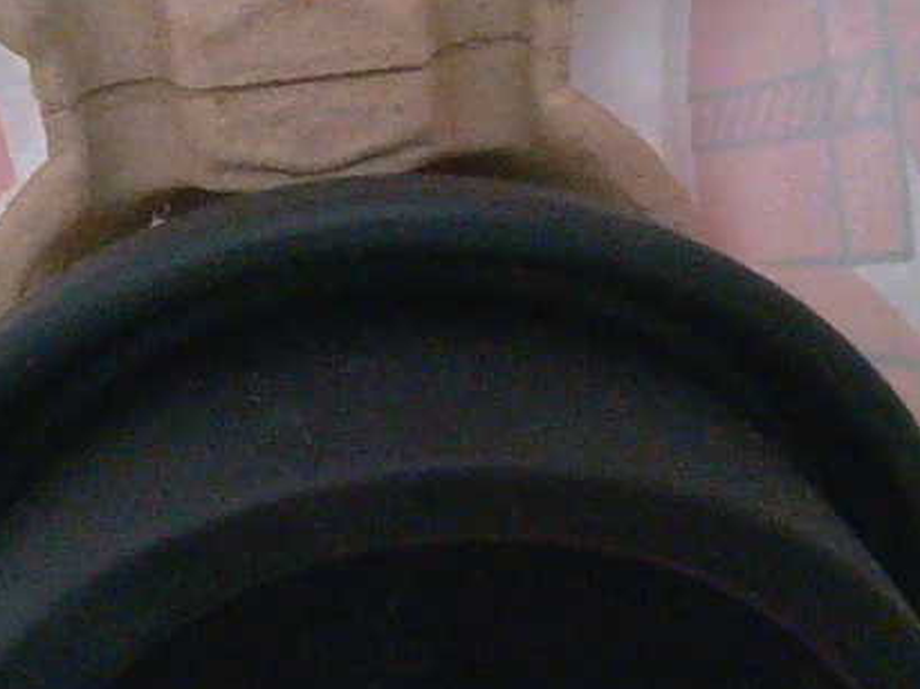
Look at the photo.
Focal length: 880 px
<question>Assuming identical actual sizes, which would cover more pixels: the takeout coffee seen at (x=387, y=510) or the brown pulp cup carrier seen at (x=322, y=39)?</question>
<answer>The takeout coffee.</answer>
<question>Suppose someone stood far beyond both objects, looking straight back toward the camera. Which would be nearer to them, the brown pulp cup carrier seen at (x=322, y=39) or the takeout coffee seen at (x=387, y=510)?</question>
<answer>The brown pulp cup carrier.</answer>
